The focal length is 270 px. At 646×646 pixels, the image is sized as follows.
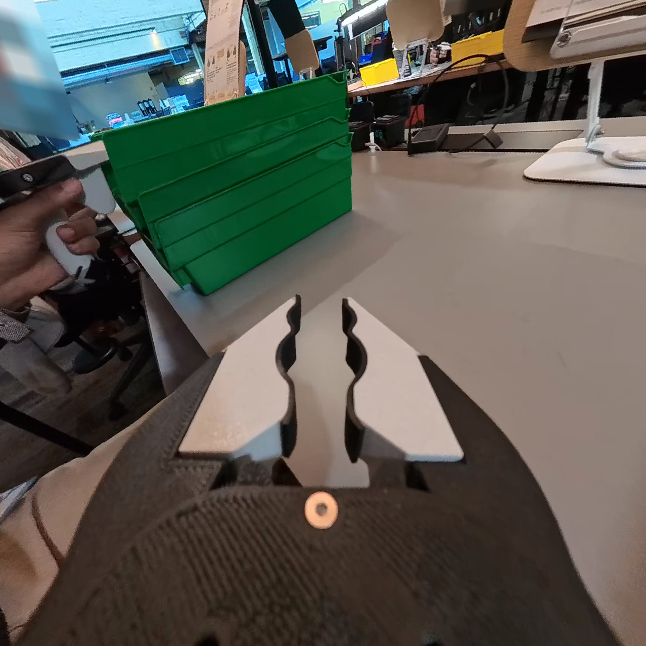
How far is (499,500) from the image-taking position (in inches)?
2.17

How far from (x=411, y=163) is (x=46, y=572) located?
28.76 inches

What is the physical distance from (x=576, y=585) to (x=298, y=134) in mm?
391

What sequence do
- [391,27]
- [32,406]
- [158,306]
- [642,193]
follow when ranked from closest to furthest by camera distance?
1. [642,193]
2. [158,306]
3. [32,406]
4. [391,27]

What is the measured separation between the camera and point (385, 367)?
0.288 ft

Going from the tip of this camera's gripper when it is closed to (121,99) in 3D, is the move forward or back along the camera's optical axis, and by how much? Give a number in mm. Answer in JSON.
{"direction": "forward", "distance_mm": 4584}

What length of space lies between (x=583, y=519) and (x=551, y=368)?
0.285ft

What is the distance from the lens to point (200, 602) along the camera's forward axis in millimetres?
40

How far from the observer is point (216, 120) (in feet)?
0.856

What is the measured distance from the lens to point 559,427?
0.506 ft

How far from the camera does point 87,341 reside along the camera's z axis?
5.017ft

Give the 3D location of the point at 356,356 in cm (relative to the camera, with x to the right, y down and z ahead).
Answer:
(1.3, 1.3, 10.4)

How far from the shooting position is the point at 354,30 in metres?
1.688

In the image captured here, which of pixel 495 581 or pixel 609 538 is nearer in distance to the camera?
pixel 495 581

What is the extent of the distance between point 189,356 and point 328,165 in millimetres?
653

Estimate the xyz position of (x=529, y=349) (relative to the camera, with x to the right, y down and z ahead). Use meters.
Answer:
(0.147, 0.019, 0.193)

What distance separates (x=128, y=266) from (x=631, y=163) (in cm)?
117.3

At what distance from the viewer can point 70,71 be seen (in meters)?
4.354

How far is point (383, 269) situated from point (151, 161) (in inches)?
9.64

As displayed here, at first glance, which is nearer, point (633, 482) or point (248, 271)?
point (633, 482)

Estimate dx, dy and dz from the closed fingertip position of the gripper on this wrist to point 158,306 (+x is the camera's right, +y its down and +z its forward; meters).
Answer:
(-0.419, -0.029, 0.537)

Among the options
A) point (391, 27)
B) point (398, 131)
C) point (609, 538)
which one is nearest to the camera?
point (609, 538)

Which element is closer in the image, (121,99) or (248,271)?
(248,271)

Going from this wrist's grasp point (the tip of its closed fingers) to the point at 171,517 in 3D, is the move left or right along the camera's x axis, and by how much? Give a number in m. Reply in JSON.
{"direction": "left", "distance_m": 0.027}

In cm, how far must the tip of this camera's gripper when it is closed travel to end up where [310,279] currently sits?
17.1

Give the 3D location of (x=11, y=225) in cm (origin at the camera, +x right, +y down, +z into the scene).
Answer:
(-28.3, -8.9, 24.7)

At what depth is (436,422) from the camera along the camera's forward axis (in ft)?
0.232
